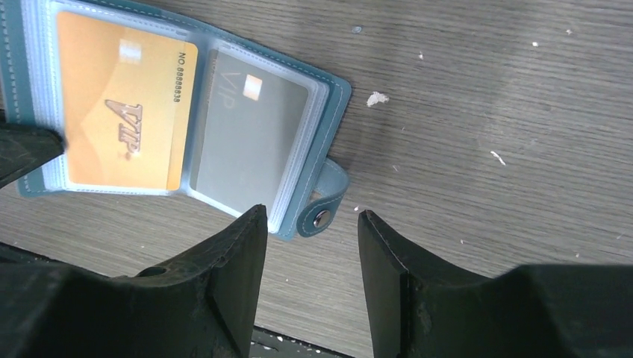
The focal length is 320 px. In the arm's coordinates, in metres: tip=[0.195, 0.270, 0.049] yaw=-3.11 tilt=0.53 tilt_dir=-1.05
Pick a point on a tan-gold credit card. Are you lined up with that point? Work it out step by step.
Tan-gold credit card: at (128, 66)
Spot straight below the gripper: (322, 197)
Error right in the picture ≈ -0.087 m
Error up in the picture ≈ 0.063 m
Picture right, in the arm's axes = (cos(yaw), sin(yaw)) = (cos(-3.11), sin(-3.11)) = (-1.000, -0.032)
Picture up, in the arm's axes = (-sin(yaw), cos(yaw)) = (0.032, -1.000)
Move = error right · picture right + error up · picture up = -0.087 · (-1.000, -0.032) + 0.063 · (0.032, -1.000) = (0.089, -0.060) m
Target = tip + move = (0.195, 0.270) + (0.089, -0.060) = (0.284, 0.210) m
Distance to move = √(0.089² + (-0.060)²) = 0.107 m
Lined up (within 0.02 m)? 0.107 ≥ 0.02, so no
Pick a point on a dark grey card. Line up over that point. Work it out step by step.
Dark grey card: at (247, 133)
Spot straight below the gripper: (322, 197)
Error right in the picture ≈ -0.042 m
Error up in the picture ≈ 0.028 m
Picture right, in the arm's axes = (cos(yaw), sin(yaw)) = (cos(-3.11), sin(-3.11)) = (-1.000, -0.032)
Picture up, in the arm's axes = (-sin(yaw), cos(yaw)) = (0.032, -1.000)
Move = error right · picture right + error up · picture up = -0.042 · (-1.000, -0.032) + 0.028 · (0.032, -1.000) = (0.043, -0.027) m
Target = tip + move = (0.195, 0.270) + (0.043, -0.027) = (0.238, 0.243) m
Distance to move = √(0.043² + (-0.027)²) = 0.051 m
Already lined up (within 0.02 m)? 0.051 ≥ 0.02, so no
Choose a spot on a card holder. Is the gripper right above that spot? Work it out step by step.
Card holder: at (216, 119)
Spot straight below the gripper: (322, 197)
Error right in the picture ≈ -0.059 m
Error up in the picture ≈ 0.035 m
Picture right, in the arm's axes = (cos(yaw), sin(yaw)) = (cos(-3.11), sin(-3.11)) = (-1.000, -0.032)
Picture up, in the arm's axes = (-sin(yaw), cos(yaw)) = (0.032, -1.000)
Move = error right · picture right + error up · picture up = -0.059 · (-1.000, -0.032) + 0.035 · (0.032, -1.000) = (0.060, -0.033) m
Target = tip + move = (0.195, 0.270) + (0.060, -0.033) = (0.255, 0.237) m
Distance to move = √(0.060² + (-0.033)²) = 0.068 m
Lined up (within 0.02 m)? 0.068 ≥ 0.02, so no
